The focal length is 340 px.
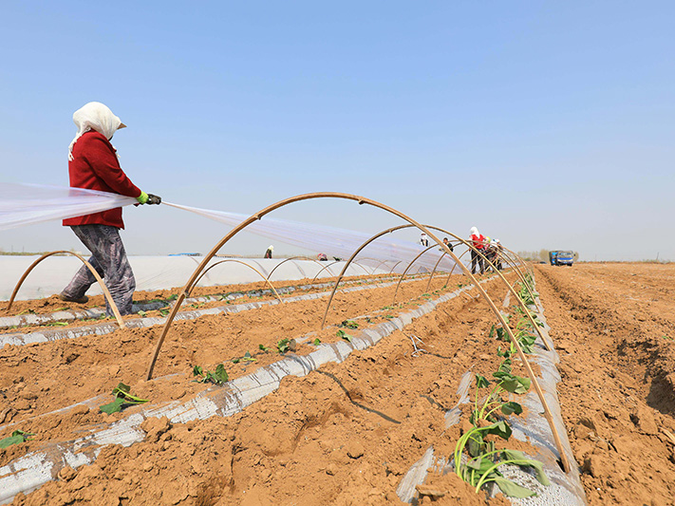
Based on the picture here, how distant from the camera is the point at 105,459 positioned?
66.3 inches

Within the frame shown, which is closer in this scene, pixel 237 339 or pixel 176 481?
pixel 176 481

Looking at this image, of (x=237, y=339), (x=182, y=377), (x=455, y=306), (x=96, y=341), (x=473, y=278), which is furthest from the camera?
(x=455, y=306)

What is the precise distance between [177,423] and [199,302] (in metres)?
4.59

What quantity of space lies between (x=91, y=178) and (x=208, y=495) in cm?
397

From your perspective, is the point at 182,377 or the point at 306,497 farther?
the point at 182,377

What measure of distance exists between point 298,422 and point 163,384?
1039 millimetres

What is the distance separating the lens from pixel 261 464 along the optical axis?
6.82 feet

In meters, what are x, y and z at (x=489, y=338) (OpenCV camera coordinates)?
(1.90, 1.07, 4.34)

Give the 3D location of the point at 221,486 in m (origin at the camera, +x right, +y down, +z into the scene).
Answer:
(-0.63, 1.27, 1.83)

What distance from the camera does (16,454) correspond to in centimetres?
158

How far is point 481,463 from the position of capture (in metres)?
1.61

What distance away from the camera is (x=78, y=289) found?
4.82m

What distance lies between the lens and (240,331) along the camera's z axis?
4.52 m

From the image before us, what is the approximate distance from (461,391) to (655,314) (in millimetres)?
4847

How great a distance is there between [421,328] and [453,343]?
1.73 ft

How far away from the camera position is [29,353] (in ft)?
9.97

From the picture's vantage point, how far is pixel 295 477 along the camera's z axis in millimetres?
2030

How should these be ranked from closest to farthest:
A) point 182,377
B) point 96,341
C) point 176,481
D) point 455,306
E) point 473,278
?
point 176,481, point 473,278, point 182,377, point 96,341, point 455,306

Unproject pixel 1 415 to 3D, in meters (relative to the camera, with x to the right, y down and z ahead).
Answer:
(-2.21, 1.07, 2.17)

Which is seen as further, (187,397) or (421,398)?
(421,398)

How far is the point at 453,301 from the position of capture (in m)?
7.97

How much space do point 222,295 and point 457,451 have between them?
243 inches
